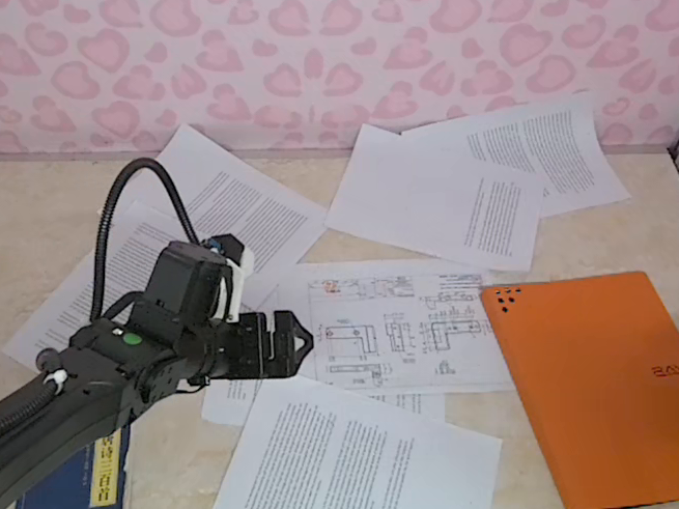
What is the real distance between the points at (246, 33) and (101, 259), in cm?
53.0
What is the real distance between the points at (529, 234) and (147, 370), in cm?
70.6
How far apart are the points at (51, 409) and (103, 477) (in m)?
0.38
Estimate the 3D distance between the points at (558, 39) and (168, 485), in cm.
80.4
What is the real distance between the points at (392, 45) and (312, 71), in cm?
12.2
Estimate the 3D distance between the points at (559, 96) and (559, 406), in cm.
48.6
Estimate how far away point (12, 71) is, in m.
1.14
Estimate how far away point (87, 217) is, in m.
1.17
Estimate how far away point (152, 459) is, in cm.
91.6
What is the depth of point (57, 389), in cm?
56.1
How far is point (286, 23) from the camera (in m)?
1.09
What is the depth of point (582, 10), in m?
1.07
